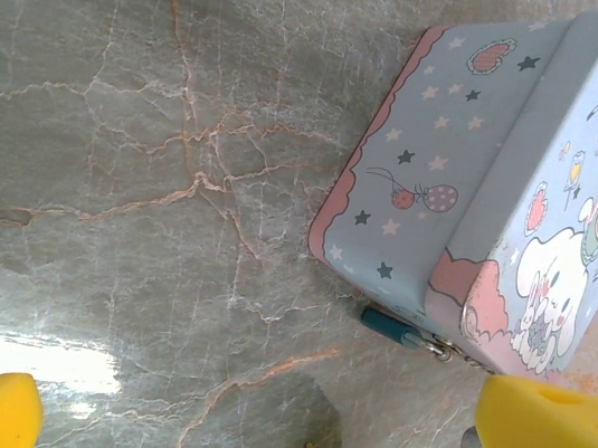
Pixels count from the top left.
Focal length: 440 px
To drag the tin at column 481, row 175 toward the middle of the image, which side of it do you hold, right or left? Left
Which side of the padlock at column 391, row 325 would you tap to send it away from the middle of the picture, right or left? Left
